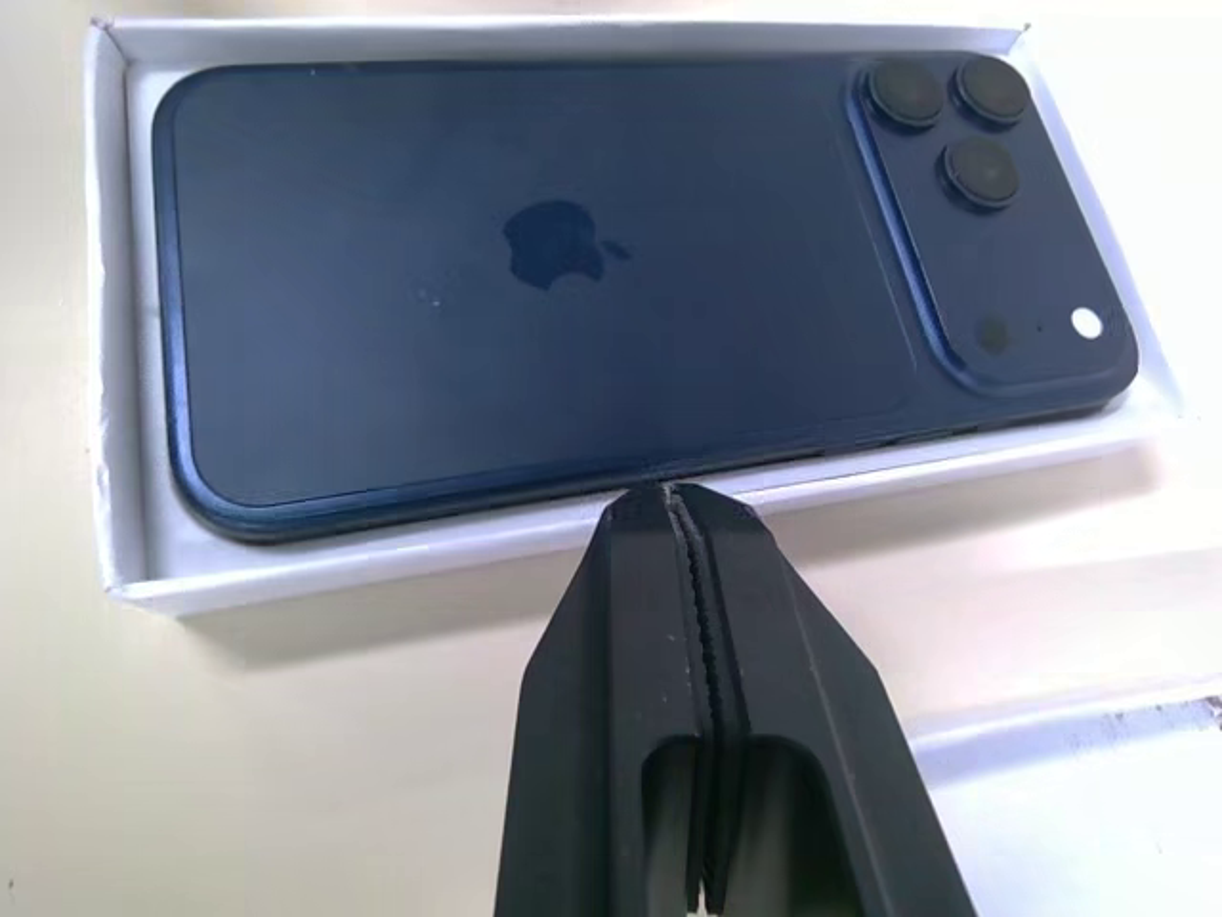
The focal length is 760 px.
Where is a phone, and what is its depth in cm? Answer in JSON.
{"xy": [461, 287], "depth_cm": 11.1}
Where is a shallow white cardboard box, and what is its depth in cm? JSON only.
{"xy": [163, 562], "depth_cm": 9.9}
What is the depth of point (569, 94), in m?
0.127
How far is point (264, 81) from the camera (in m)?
0.118
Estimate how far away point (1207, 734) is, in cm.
12.4
